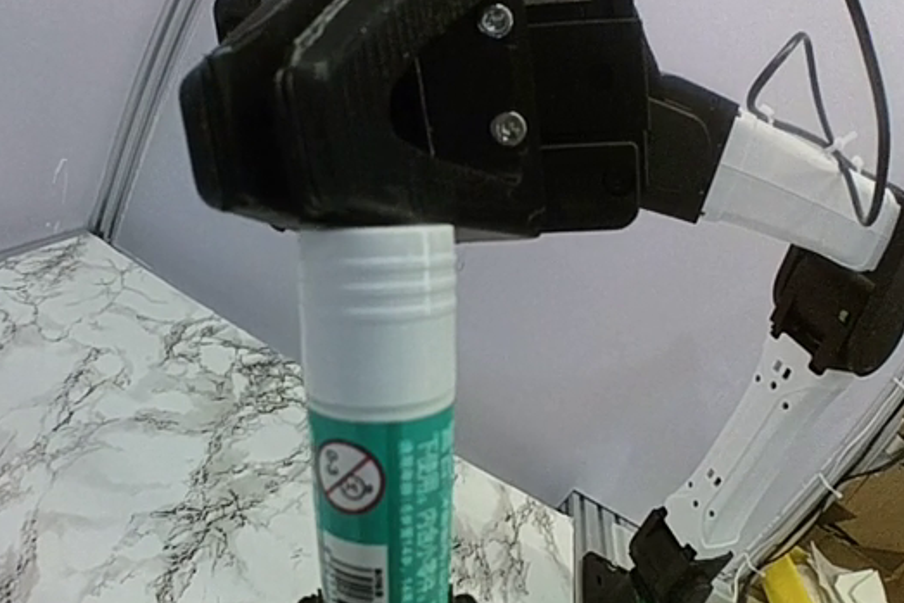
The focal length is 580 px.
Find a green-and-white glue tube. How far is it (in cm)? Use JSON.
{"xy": [377, 285], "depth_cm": 6.5}
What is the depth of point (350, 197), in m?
0.061
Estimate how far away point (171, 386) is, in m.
0.527
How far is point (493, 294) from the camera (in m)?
0.653
